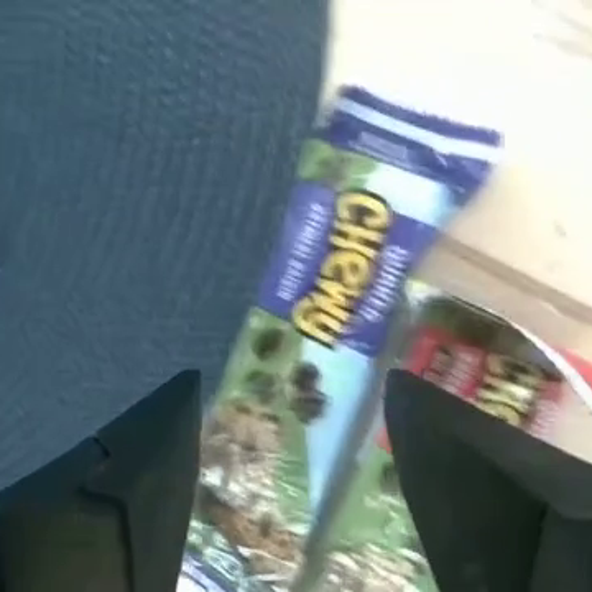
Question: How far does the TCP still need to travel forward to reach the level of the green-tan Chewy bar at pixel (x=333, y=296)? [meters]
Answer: 0.016 meters

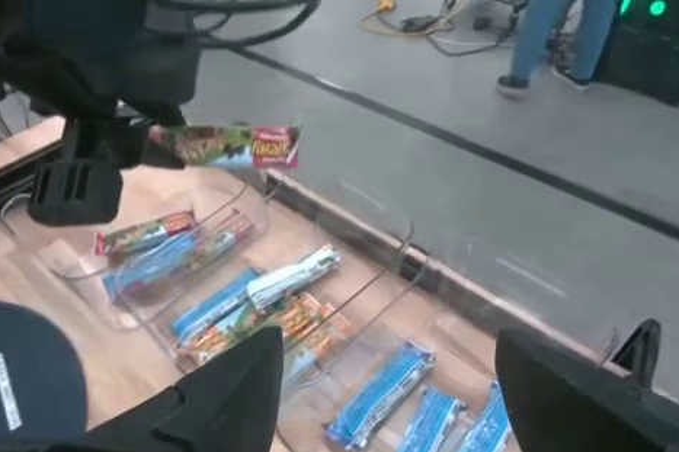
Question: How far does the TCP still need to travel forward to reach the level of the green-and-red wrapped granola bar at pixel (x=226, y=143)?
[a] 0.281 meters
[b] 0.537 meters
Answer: [a]

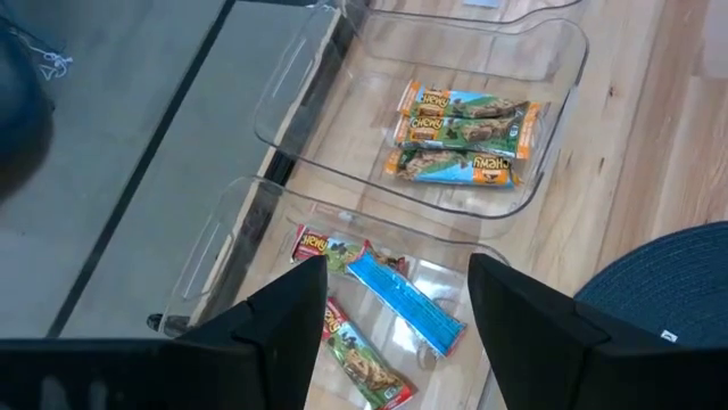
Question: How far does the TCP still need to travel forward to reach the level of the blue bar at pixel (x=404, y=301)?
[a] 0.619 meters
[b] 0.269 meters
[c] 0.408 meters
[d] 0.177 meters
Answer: [d]

